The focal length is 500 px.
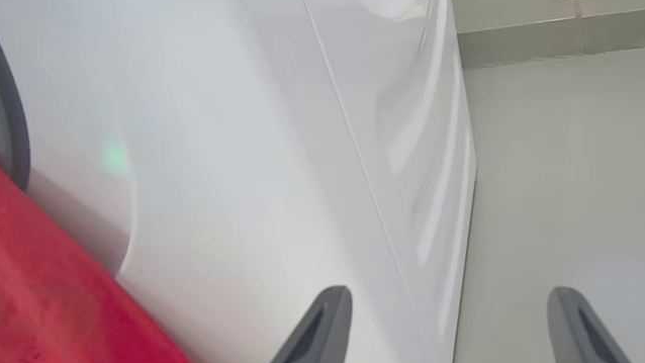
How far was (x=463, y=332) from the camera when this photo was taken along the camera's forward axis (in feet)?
1.56

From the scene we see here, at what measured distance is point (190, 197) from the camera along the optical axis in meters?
0.25

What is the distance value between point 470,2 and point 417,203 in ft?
2.27

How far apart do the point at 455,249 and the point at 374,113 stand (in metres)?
0.24

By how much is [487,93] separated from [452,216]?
1.369ft

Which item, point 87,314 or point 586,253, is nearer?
point 87,314

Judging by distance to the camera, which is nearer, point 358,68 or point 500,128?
point 358,68

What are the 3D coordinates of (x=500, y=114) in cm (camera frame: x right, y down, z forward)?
(28.1, -10.6, 75.6)

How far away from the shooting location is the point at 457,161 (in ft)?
1.66

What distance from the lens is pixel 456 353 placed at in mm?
459

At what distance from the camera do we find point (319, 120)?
0.749ft

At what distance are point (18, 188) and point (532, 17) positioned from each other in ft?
2.54

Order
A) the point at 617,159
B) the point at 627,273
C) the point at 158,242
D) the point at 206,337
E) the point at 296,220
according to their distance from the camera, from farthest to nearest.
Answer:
the point at 617,159
the point at 627,273
the point at 206,337
the point at 158,242
the point at 296,220

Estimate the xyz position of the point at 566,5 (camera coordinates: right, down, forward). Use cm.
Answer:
(41.5, -30.5, 80.5)

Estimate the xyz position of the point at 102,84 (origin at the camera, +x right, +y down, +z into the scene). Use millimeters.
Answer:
(-88, -39, 229)

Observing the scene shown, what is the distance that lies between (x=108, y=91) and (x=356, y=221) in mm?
121

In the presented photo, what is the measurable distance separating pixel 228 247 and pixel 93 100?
0.09 meters

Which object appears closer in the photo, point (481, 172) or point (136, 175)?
point (136, 175)

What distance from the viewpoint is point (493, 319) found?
477 millimetres

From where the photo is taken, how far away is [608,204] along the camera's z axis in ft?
1.77

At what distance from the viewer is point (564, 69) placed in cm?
79.9

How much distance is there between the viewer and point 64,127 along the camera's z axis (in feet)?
0.88

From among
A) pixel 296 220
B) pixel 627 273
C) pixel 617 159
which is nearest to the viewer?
pixel 296 220
